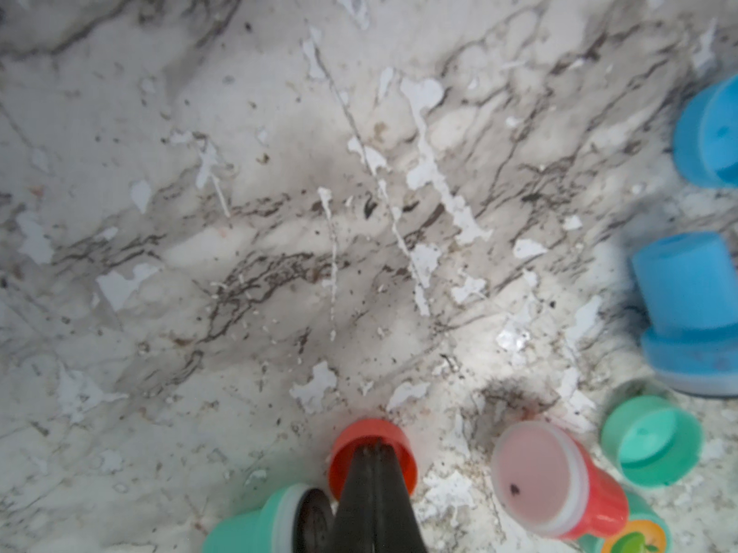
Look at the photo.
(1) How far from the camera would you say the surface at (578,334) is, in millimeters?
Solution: I'd say 96 mm.
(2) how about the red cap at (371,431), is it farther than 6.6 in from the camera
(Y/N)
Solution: N
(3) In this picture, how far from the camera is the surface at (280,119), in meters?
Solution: That's 0.081 m.
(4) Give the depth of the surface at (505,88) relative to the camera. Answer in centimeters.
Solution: Roughly 8.2 cm from the viewpoint.
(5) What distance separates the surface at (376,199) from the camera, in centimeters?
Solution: Around 8.6 cm.
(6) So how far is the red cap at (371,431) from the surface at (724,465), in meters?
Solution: Just about 0.125 m.
